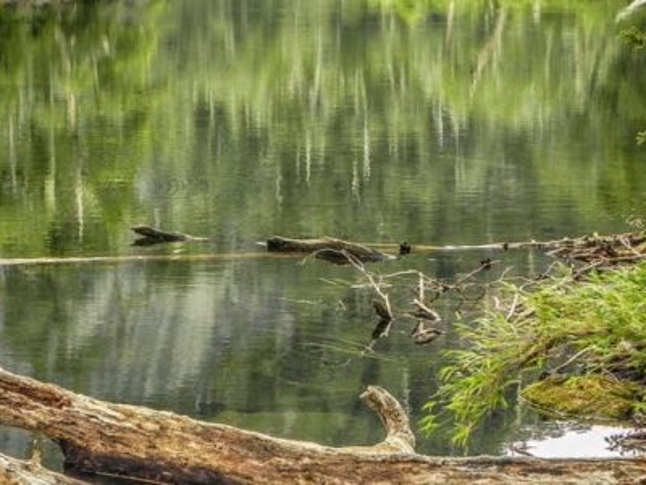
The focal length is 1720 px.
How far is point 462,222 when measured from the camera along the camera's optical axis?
36424 mm

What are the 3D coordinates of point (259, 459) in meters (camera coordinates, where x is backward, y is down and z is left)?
(-16.05, 2.03, 0.60)

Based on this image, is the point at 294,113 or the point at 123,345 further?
the point at 294,113

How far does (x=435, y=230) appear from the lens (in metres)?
35.4

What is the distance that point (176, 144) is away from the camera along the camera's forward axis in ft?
175

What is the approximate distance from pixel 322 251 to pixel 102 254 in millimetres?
4425

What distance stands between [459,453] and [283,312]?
799cm

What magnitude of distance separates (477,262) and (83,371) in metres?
9.54

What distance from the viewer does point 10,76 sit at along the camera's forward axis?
71.4 meters

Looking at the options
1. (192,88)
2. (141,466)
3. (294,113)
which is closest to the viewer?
(141,466)

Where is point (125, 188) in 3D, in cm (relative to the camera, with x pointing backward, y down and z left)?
(-4201, -133, 485)

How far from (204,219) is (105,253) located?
486 centimetres

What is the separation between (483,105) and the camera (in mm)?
64657

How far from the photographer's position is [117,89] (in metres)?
68.5

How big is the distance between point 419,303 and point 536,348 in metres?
8.21

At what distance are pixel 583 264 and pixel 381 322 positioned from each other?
14.2ft

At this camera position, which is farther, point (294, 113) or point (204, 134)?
point (294, 113)

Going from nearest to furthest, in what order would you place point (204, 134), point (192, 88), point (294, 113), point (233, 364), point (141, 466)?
point (141, 466)
point (233, 364)
point (204, 134)
point (294, 113)
point (192, 88)

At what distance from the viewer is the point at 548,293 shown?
56.9 ft

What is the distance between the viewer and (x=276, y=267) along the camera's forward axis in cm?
3042

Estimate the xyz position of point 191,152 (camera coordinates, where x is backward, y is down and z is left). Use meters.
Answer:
(-51.28, -2.68, 3.93)

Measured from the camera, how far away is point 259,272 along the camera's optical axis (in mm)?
29762
